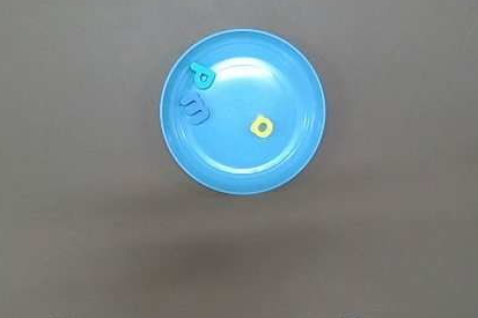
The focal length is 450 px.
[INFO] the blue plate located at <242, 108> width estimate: 196 mm.
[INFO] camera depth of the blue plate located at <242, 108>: 551 mm.
